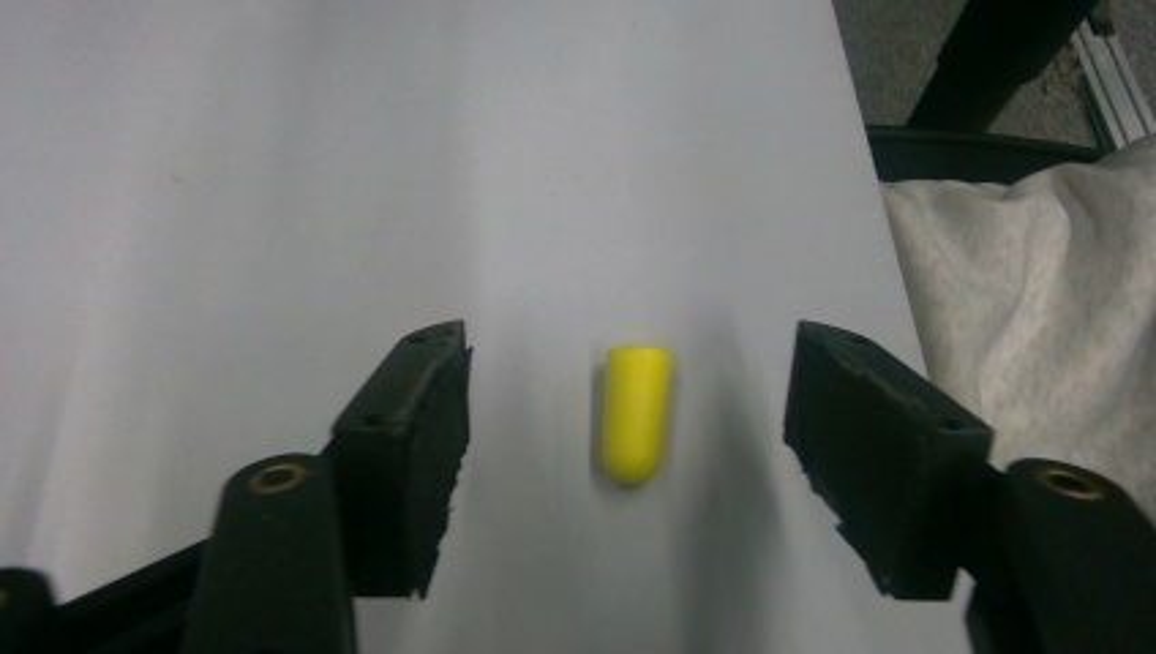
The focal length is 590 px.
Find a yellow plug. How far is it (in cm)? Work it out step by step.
Location: (633, 410)
Opposite edges: (633, 486), (639, 347)
Size in the image = sqrt((639 - 633)^2 + (486 - 347)^2) = 139 px
Actual size ≈ 2.6 cm
Depth = focal length * actual size / size in the image = 590 * 2.6 / 139 = 11.0 cm
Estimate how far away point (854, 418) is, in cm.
7.9
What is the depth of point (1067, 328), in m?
0.201
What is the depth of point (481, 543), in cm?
11.1
